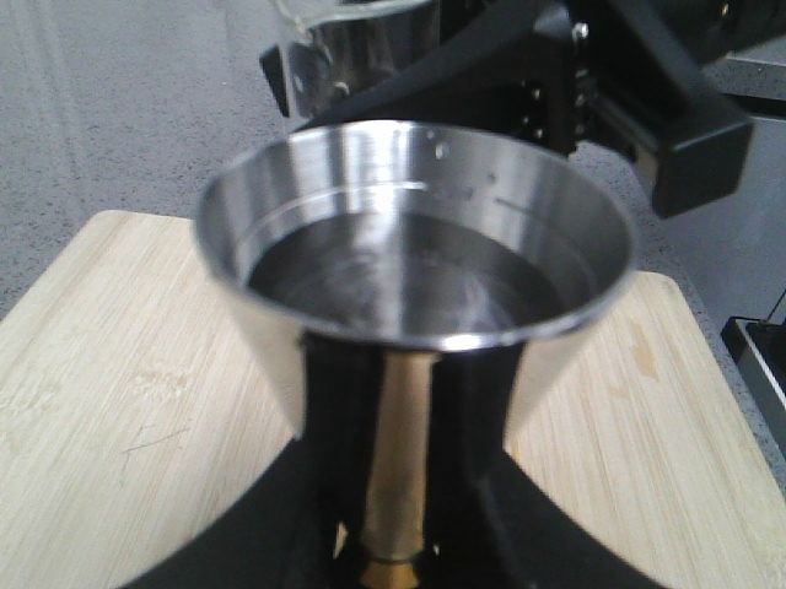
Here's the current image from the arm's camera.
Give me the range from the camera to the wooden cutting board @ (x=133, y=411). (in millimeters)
around 200 millimeters
